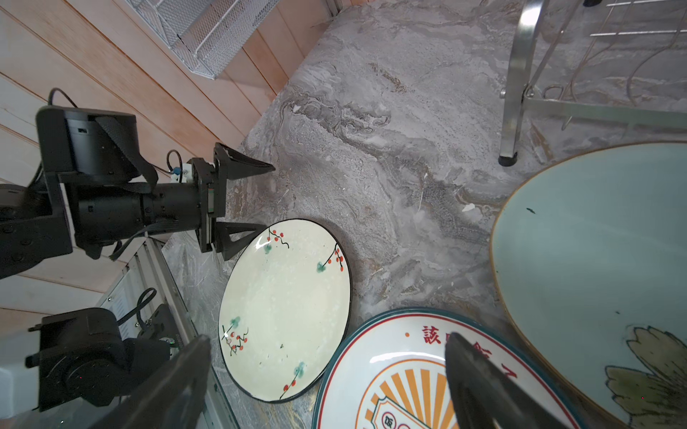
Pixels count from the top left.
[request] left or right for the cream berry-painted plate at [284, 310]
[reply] left
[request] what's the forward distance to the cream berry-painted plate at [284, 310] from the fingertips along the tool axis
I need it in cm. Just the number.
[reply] 16.1
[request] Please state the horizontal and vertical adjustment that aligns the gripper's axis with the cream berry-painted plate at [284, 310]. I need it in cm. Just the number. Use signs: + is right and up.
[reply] (-6.0, -15.7)
